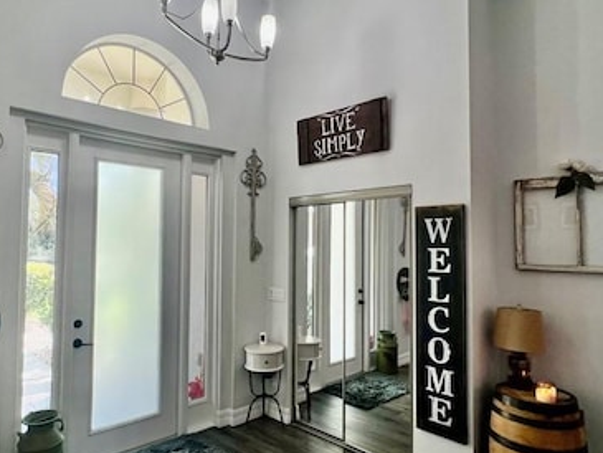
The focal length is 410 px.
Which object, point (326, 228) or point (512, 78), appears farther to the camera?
point (326, 228)

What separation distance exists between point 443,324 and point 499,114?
5.08ft

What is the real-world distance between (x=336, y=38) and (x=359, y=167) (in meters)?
1.16

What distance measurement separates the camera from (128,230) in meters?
3.09

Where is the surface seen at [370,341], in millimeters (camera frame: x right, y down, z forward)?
(590, 1025, 3782)

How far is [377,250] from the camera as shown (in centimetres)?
356

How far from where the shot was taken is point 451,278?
112 inches

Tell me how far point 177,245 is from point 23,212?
3.84 feet

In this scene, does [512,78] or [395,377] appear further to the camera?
[395,377]

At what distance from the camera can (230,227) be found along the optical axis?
12.0 feet

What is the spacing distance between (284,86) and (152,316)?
239cm

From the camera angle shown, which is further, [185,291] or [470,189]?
[185,291]

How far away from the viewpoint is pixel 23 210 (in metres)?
2.50

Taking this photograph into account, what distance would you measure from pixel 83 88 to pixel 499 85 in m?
3.04

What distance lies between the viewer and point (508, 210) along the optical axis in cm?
306

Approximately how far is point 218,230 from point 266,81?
1573 mm

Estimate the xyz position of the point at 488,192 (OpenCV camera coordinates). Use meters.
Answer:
(1.26, -0.23, 3.00)

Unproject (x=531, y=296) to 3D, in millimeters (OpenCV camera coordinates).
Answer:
(1524, 473, 2978)

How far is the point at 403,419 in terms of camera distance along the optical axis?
12.1 ft

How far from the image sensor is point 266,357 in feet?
11.8

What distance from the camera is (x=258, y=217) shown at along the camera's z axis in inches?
152
